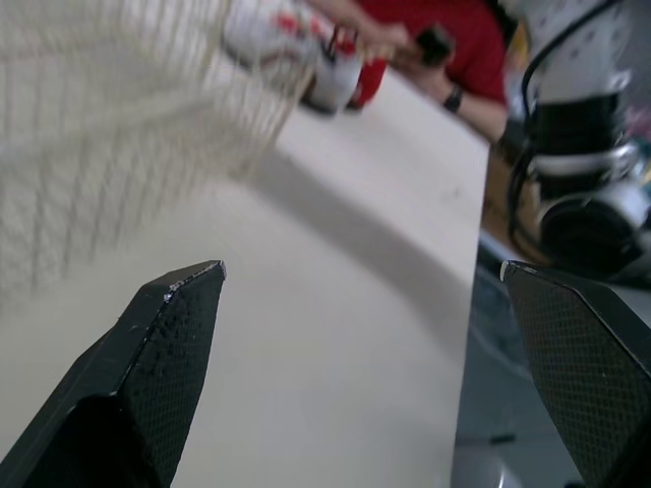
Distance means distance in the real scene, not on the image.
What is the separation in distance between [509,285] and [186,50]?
0.349 m

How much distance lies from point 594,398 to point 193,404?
74 mm

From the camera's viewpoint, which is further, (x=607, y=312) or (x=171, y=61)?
(x=171, y=61)

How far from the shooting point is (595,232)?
0.276 metres

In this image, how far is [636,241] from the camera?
0.866ft

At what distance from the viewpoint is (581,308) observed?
71 millimetres

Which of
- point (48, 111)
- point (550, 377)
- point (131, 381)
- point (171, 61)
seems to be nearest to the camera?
point (131, 381)

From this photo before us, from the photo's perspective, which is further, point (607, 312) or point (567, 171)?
point (567, 171)

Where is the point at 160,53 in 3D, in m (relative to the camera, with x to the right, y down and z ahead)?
(-0.138, -0.158, 0.328)

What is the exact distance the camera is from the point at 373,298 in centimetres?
27.8

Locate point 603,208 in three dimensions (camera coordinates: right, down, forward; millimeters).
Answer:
(189, -24, 271)

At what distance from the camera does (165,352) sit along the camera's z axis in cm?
6.8

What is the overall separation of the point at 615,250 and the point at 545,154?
0.083 meters

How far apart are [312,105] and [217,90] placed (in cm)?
16.2

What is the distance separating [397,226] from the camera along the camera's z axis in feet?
1.153

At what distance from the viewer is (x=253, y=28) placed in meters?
0.417

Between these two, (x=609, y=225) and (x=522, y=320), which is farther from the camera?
(x=609, y=225)

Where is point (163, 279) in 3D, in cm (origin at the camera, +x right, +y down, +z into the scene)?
(-3.3, 0.7, 8.0)

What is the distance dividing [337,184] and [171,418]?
0.290 metres

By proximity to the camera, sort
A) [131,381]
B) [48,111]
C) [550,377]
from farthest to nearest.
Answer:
[48,111] > [550,377] > [131,381]

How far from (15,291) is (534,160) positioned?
33.0cm

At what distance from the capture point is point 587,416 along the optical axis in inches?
2.73

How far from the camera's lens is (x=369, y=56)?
0.433 metres
